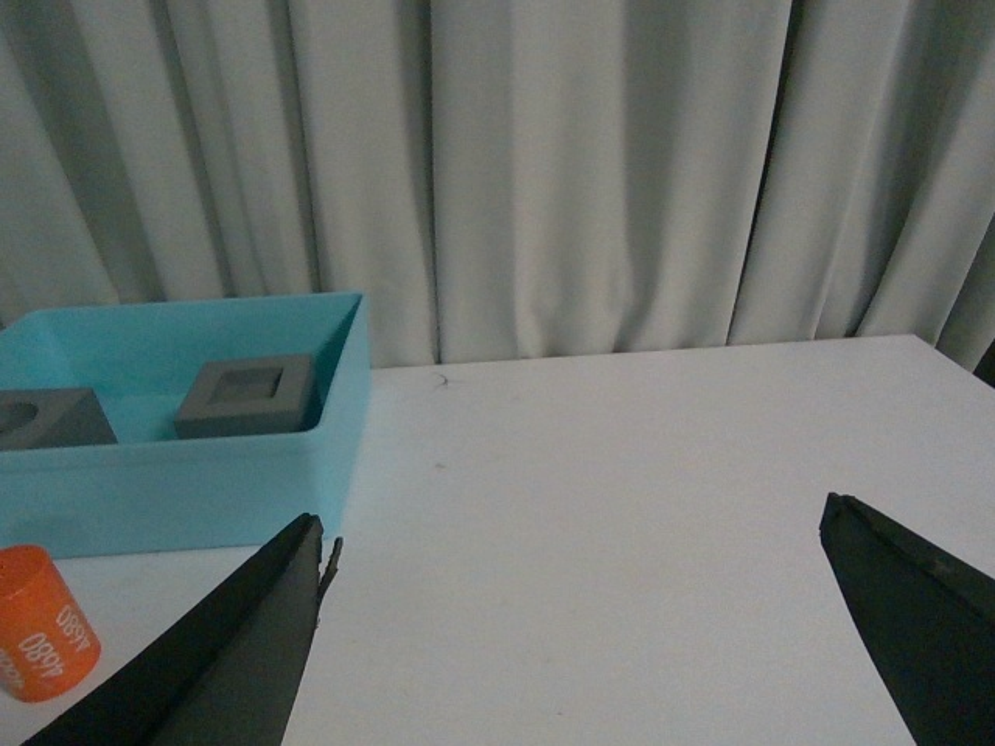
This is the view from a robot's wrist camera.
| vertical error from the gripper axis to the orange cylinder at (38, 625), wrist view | Down by 21 cm. |
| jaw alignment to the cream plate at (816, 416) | Cream plate not found. |
